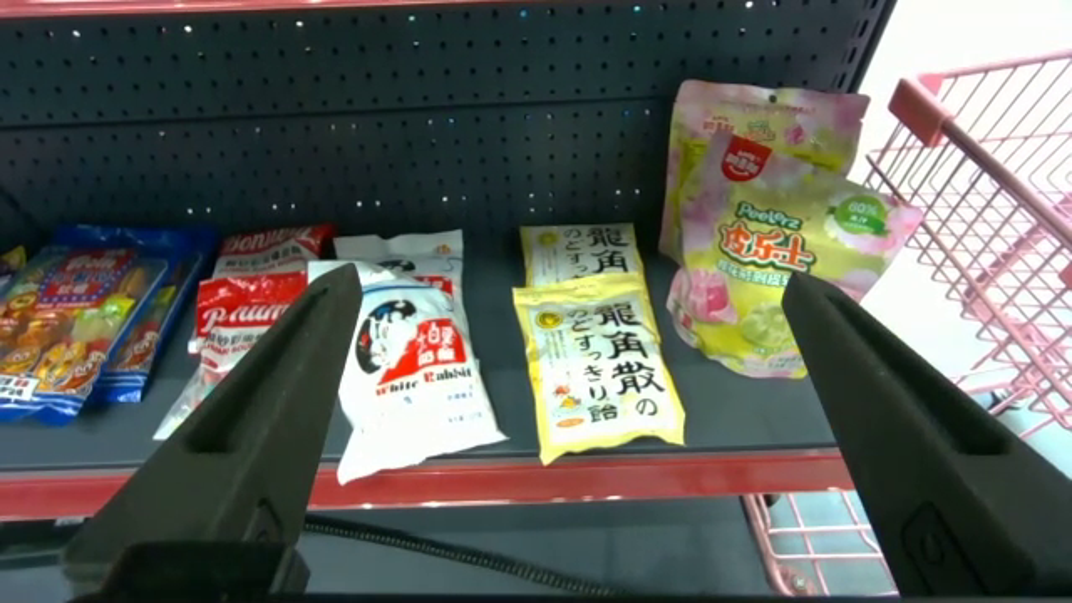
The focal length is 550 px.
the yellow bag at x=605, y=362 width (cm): 10
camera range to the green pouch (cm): 39
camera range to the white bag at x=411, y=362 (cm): 41
